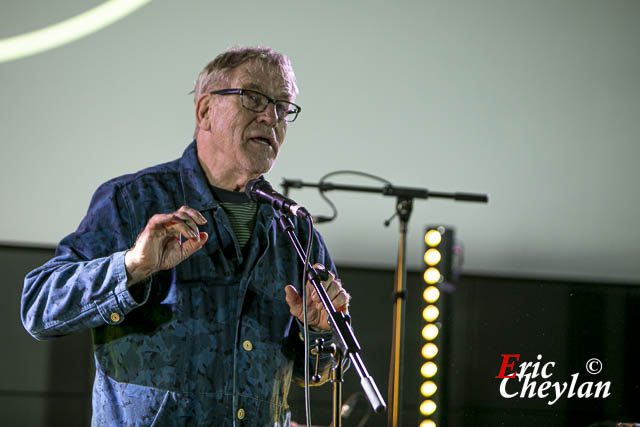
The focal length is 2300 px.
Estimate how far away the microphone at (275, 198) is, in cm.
446.9
